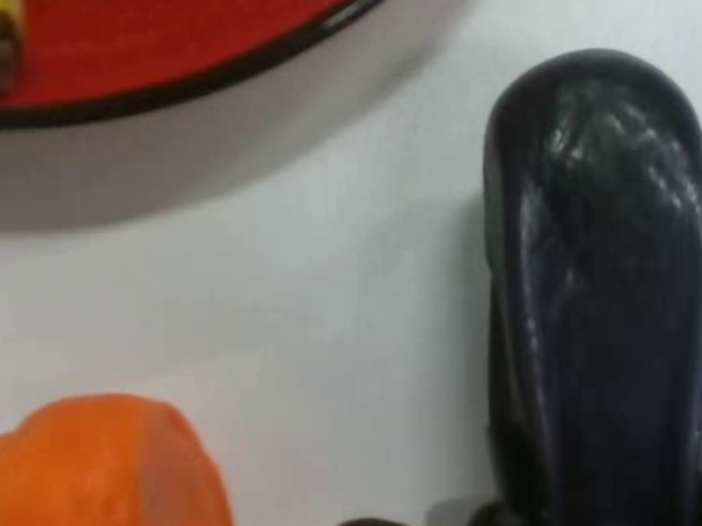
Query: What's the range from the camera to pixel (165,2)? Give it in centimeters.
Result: In camera coordinates, pixel (165,2) has a depth of 25.0 centimeters.
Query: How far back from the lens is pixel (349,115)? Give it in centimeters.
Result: Measured from the camera, pixel (349,115) is 25.3 centimeters away.
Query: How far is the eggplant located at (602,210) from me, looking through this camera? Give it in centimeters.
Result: The range from the camera to the eggplant located at (602,210) is 15.9 centimeters.
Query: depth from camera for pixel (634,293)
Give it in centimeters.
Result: Along the camera's viewing axis, pixel (634,293) is 15.7 centimeters out.
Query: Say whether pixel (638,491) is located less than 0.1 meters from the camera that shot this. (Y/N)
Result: N
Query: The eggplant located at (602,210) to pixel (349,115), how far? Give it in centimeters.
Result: Straight-line distance, the eggplant located at (602,210) to pixel (349,115): 10.4 centimeters.
